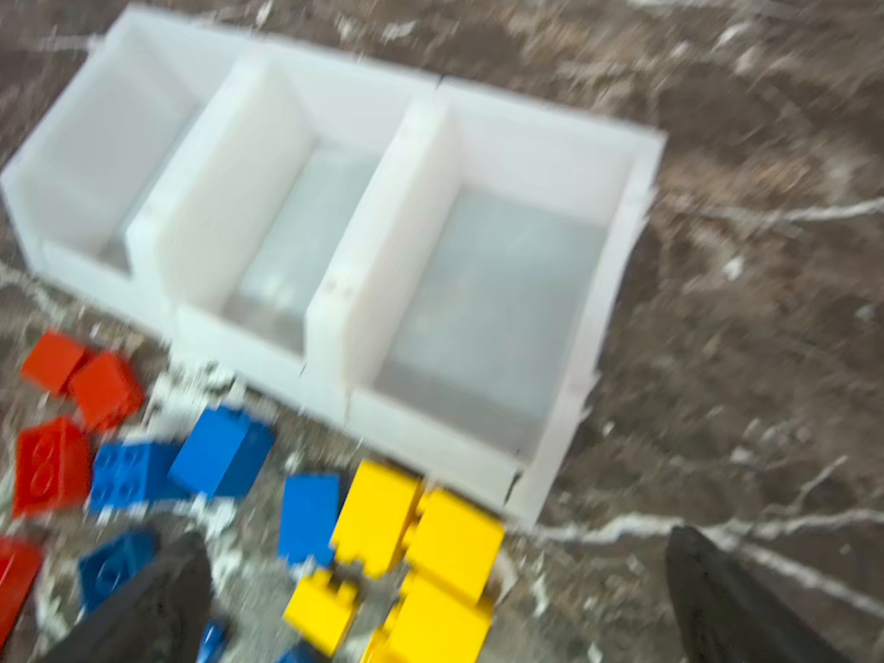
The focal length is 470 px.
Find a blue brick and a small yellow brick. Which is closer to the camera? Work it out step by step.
Blue brick: pixel (220, 459), depth: about 25.3 cm
Small yellow brick: pixel (455, 538), depth: about 22.2 cm
Comparison: 22.2 < 25.3
Answer: small yellow brick
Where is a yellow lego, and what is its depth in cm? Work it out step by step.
Pixel: (377, 515)
Opposite edges: (343, 509), (404, 531)
Size in pixels = sqrt((404 - 343)^2 + (531 - 509)^2) = 65 px
Real size: about 3.3 cm
Distance from the camera = focal length * real size / size in pixels = 470 * 3.3 / 65 = 23.9 cm
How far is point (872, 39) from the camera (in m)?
0.32
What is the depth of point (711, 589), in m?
0.08
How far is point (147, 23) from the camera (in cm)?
31.9
